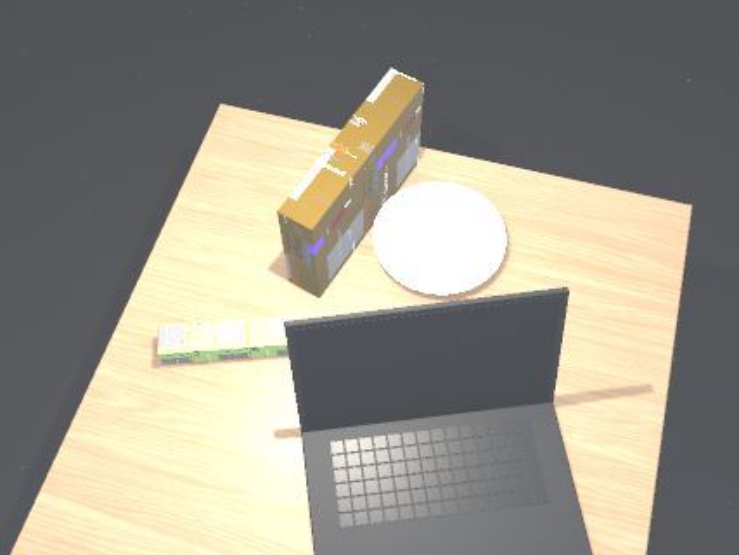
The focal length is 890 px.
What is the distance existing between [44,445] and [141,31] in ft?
3.927

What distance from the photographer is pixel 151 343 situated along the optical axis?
1.254 m

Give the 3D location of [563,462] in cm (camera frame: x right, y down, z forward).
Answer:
(24.7, 23.7, 116.2)

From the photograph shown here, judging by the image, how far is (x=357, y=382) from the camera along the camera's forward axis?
1.123 m

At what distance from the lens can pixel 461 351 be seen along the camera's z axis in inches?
43.62

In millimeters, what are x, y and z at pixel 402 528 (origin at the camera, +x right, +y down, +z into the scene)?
(40, 313, 1120)

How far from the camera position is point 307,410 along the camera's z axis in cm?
114.8

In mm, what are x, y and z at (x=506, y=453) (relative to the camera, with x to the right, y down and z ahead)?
(176, 228, 1166)

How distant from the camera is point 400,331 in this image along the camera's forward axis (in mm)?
1068

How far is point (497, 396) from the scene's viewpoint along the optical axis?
3.864 ft

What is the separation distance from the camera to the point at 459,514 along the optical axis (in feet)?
3.704

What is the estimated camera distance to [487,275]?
128.3cm

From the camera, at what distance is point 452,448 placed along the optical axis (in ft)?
3.834

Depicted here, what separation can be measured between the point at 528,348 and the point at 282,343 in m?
0.329
